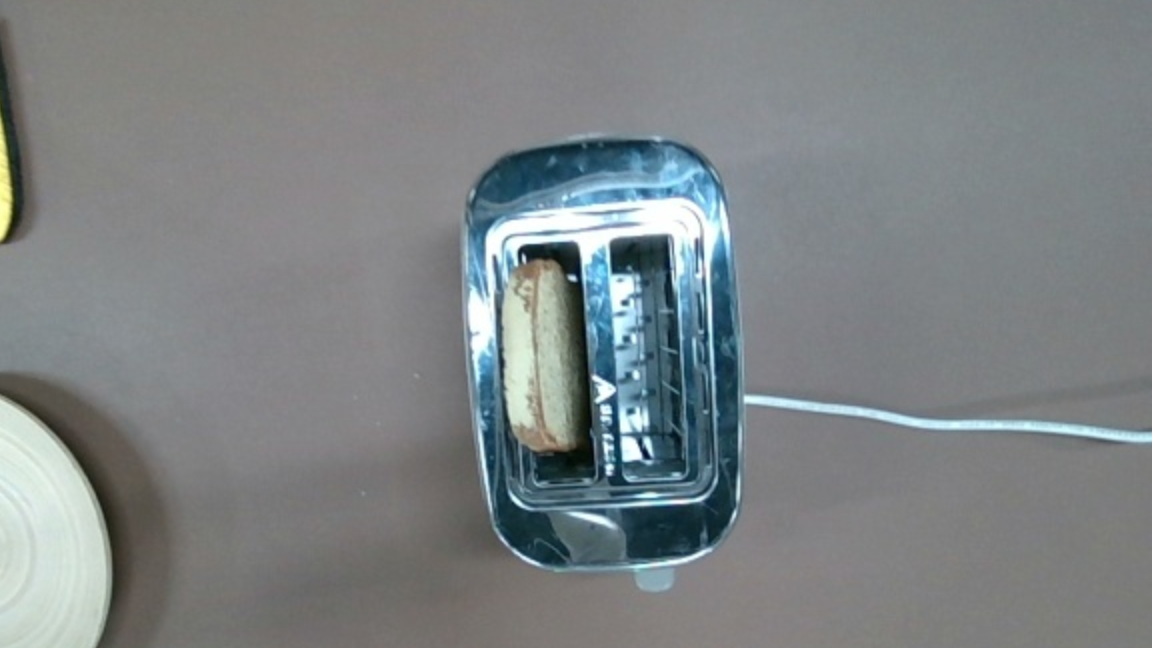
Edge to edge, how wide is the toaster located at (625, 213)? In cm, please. About 15.4 centimetres.
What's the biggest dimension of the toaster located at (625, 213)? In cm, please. Best guess, 24.7 centimetres.
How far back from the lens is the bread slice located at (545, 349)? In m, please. About 0.416 metres.
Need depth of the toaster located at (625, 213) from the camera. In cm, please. Around 42.8 centimetres.
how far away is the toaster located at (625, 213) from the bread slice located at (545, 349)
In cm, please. 8.9 centimetres or so.
